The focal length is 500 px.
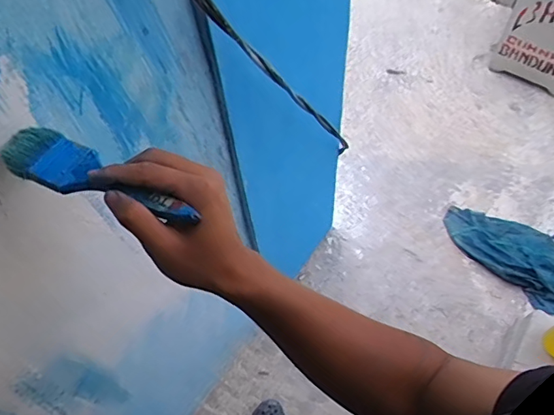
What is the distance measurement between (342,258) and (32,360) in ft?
3.52

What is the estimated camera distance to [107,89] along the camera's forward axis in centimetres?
50.3

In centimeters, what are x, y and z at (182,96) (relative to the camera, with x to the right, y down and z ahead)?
(-11.4, -13.5, 61.7)

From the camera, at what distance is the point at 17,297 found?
1.790ft

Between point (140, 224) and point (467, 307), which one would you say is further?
point (467, 307)

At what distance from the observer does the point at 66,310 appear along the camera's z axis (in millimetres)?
631

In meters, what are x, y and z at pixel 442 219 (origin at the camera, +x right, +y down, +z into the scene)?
(0.535, 0.039, 1.599)

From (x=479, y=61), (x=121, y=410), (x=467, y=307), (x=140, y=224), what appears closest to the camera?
(x=140, y=224)

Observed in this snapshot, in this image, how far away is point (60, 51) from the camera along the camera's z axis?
43.4 cm

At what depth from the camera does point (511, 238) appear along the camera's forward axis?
1527 mm

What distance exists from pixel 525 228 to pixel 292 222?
0.74 meters

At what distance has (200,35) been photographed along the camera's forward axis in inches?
23.33

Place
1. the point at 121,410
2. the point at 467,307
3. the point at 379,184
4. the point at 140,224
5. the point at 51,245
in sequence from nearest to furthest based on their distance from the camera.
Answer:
the point at 140,224 < the point at 51,245 < the point at 121,410 < the point at 467,307 < the point at 379,184

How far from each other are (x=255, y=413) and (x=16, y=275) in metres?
1.00

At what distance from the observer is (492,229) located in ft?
5.11

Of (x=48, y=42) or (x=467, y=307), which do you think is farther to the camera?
(x=467, y=307)

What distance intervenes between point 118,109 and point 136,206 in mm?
189

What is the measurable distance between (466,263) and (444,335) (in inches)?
9.45

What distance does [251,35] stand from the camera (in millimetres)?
940

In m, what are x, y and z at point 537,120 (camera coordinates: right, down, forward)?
(0.923, -0.309, 1.732)

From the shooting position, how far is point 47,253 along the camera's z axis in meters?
0.55

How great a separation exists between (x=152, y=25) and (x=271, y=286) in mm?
289

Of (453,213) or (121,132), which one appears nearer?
(121,132)
